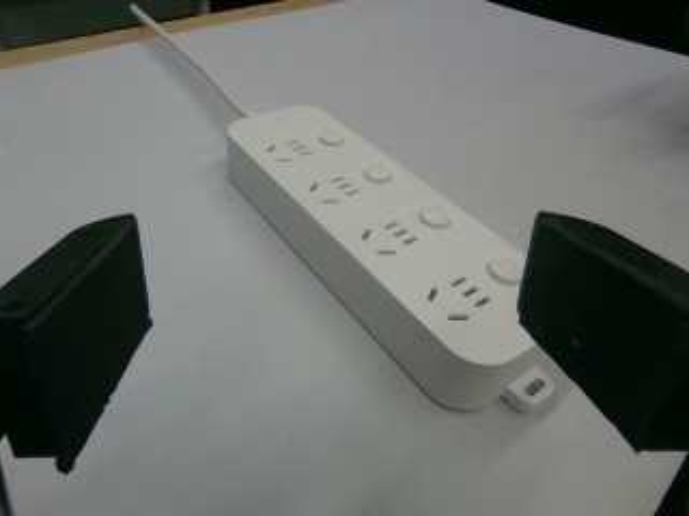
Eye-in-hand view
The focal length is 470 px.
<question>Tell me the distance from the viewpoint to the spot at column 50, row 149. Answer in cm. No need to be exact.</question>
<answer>About 29 cm.</answer>
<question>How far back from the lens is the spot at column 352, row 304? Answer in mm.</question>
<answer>About 213 mm.</answer>
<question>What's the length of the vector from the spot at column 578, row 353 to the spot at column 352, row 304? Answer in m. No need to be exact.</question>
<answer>About 0.13 m.</answer>
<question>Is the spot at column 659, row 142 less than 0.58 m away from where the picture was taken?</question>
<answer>Yes.</answer>
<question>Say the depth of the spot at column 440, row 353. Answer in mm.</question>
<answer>About 176 mm.</answer>
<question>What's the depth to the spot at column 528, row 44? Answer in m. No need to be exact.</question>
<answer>About 0.54 m.</answer>
